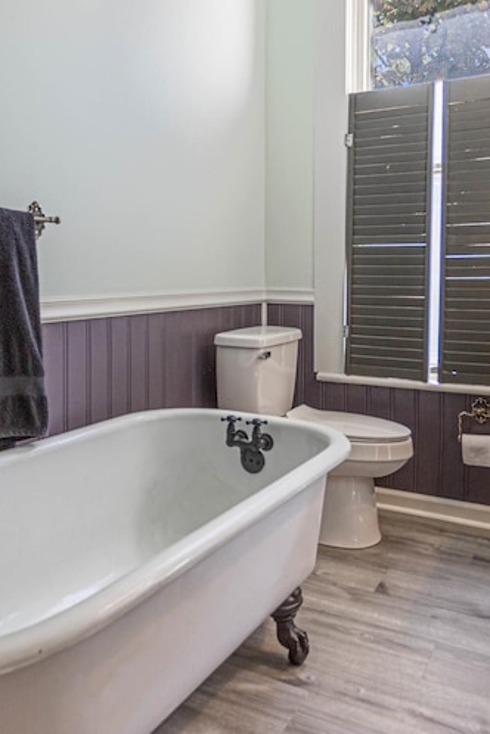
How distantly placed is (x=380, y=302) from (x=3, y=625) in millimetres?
1835

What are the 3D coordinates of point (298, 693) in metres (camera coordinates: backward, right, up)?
(-1.64, 0.13, -0.79)

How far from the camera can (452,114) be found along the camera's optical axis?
2.40 metres

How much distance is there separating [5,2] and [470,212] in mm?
1788

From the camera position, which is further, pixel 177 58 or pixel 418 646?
pixel 177 58

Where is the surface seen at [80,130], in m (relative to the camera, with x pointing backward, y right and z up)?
(-1.90, -0.52, 0.76)

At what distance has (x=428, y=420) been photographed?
2.66 meters

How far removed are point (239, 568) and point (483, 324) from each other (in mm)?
1563

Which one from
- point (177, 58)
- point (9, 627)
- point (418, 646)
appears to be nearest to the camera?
point (9, 627)

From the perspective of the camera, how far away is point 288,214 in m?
2.87

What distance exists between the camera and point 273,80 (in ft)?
9.26

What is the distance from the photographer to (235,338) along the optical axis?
2.42 meters

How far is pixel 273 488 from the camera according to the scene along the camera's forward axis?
4.55 feet

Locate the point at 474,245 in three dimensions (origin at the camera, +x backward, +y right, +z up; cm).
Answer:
(-244, 90, 49)

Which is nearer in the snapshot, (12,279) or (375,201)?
(12,279)

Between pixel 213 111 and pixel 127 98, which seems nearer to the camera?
pixel 127 98

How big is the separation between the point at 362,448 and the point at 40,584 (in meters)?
1.15

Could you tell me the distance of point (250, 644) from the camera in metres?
1.85

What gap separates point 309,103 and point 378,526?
6.07ft

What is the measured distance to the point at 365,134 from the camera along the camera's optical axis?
102 inches

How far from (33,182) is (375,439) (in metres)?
1.43

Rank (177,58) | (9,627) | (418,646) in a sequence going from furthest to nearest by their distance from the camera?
1. (177,58)
2. (418,646)
3. (9,627)

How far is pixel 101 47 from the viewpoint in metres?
1.92
